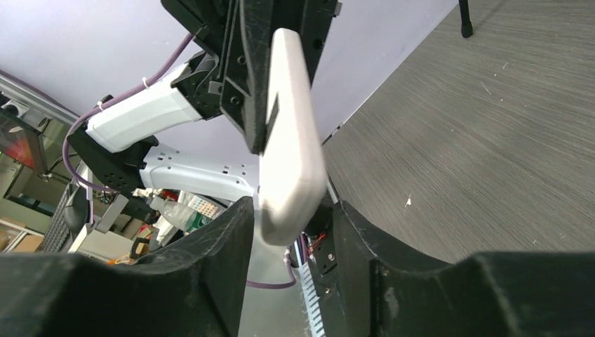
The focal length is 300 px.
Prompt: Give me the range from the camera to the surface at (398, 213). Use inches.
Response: 18

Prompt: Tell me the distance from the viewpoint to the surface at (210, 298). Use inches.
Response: 3

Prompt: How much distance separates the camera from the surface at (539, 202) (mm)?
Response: 313

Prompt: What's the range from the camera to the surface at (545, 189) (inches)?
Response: 12

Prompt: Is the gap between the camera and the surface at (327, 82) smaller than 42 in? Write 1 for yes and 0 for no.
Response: 1

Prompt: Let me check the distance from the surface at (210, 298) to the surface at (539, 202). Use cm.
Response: 36

